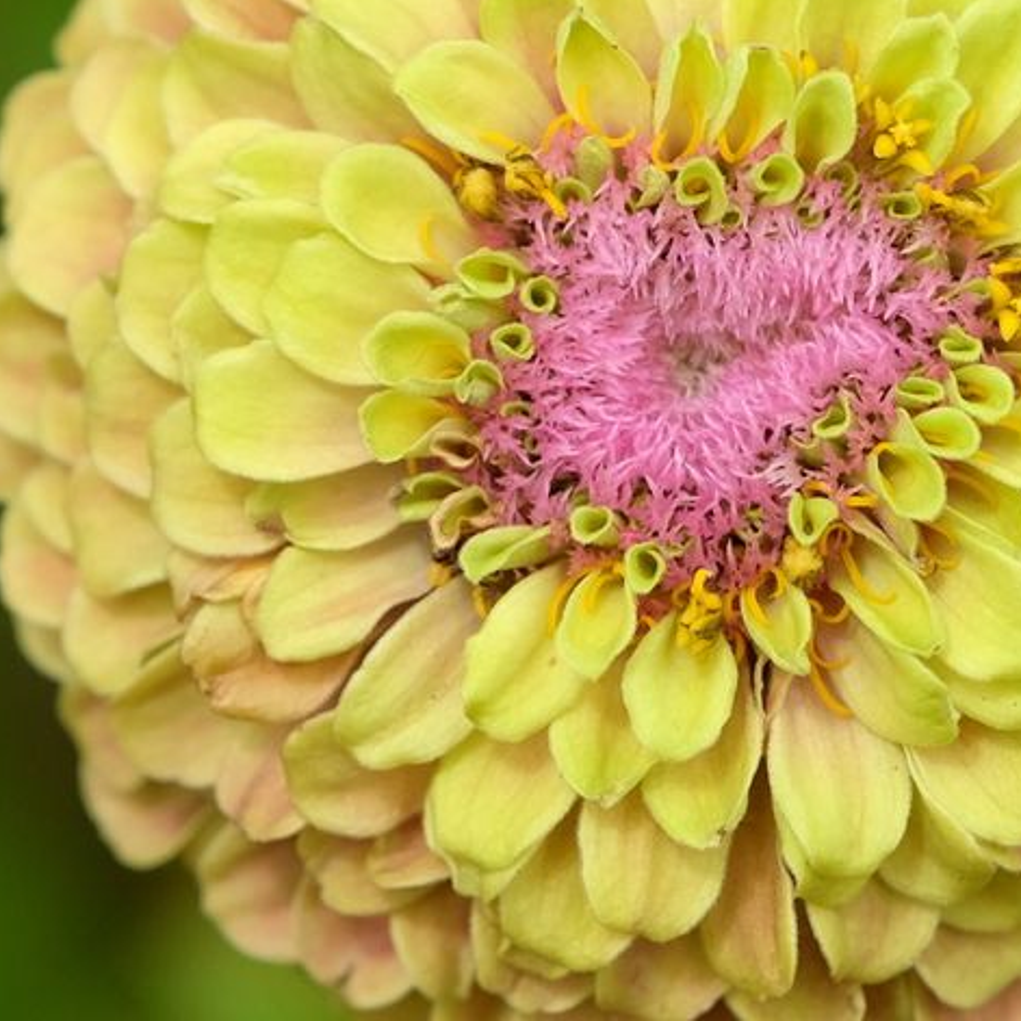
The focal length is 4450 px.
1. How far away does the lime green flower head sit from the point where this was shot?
about 17.9 cm
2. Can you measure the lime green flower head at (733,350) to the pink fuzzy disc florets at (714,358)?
about 0.1 cm
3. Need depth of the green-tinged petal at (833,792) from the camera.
about 17.4 cm
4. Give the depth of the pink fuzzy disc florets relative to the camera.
about 17.9 cm
